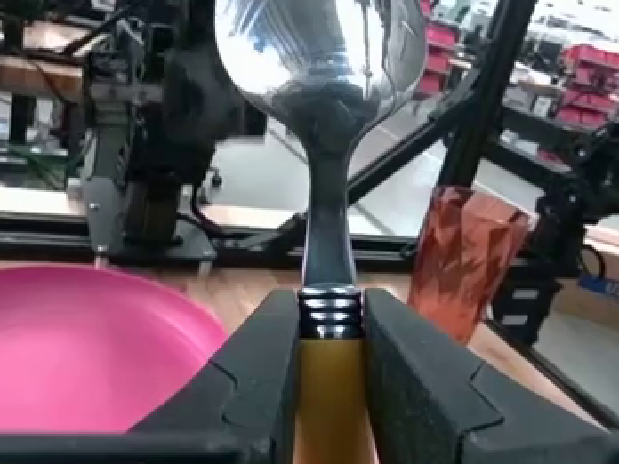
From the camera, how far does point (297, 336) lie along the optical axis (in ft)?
0.281

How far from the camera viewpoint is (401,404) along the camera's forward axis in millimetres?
80

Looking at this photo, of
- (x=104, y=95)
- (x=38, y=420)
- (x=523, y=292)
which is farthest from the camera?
(x=523, y=292)

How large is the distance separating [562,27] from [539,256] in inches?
149.60

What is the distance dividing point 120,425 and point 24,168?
93.47 inches

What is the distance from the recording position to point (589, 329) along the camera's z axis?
2948 millimetres

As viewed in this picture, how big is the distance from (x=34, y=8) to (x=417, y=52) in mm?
1578

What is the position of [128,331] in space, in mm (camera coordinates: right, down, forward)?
(-147, 81, 462)

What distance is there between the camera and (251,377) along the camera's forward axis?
7.0 centimetres

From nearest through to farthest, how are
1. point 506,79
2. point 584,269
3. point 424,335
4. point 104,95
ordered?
point 424,335 → point 104,95 → point 506,79 → point 584,269

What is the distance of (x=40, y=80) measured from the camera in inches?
54.68

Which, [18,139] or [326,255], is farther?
[18,139]

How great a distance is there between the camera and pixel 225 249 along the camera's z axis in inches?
24.79

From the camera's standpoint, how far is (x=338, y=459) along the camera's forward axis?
0.322 feet

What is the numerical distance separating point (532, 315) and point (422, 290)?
1.277 ft

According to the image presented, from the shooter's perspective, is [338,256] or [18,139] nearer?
[338,256]

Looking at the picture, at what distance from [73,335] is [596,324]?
314.0 centimetres

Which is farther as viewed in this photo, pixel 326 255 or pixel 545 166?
pixel 545 166

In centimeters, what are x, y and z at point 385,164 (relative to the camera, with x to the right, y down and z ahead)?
(8.5, -7.8, 66.3)

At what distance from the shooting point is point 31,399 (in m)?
0.377

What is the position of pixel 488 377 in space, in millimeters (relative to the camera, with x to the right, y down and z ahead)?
(22, 18, 72)

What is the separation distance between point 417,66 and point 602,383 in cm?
272.4

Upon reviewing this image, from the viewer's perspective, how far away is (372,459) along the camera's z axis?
0.331 ft
